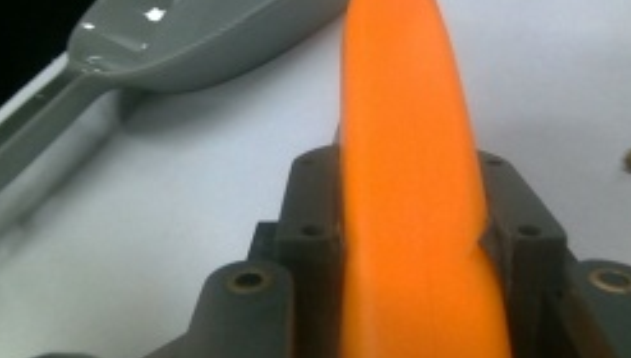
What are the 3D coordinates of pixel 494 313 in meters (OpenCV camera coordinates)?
(0.023, 0.017, 0.069)

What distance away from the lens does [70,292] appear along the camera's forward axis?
222 millimetres

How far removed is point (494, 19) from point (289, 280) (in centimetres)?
15.6

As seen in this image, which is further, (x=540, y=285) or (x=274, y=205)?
(x=274, y=205)

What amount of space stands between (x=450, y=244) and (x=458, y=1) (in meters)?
0.160

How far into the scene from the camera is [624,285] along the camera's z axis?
6.7 cm

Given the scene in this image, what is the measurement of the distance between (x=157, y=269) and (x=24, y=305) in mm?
71

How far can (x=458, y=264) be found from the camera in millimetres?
72

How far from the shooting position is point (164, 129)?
10.36 inches

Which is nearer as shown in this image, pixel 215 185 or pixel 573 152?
pixel 573 152

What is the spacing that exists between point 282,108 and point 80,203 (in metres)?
0.108

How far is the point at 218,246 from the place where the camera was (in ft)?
0.636

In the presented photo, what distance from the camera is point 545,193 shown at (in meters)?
0.140

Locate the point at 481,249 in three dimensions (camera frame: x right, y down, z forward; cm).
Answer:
(2.3, 1.0, 7.5)

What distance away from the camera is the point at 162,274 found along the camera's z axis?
0.658 ft

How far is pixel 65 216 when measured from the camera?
26.0cm

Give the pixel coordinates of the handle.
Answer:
(412, 172)

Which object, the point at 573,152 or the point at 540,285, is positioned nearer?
the point at 540,285
